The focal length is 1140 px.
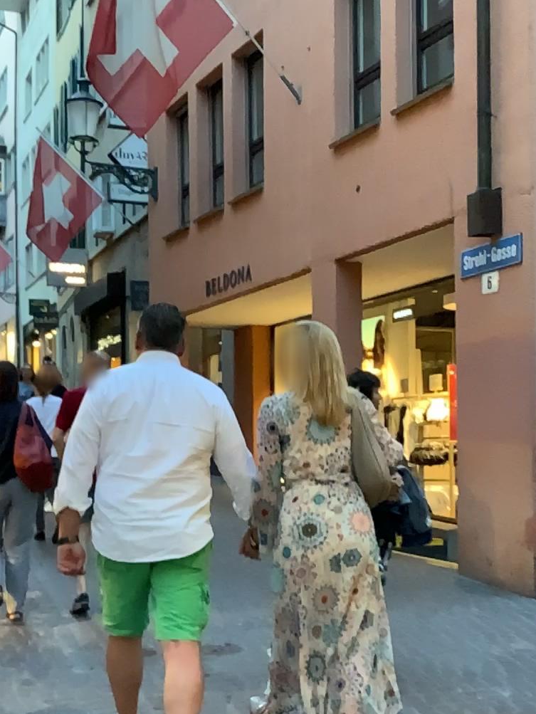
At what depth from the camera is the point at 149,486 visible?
13.1 ft

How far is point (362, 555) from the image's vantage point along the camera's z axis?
4.06 meters

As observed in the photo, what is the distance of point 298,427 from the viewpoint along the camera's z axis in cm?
417

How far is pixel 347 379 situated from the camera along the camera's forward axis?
13.9 ft

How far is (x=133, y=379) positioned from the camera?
410 centimetres

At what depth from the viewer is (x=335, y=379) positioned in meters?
4.21

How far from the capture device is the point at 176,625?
3.96 m

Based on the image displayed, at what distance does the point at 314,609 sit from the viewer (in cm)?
408

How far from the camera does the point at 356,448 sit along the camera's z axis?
4.15 m
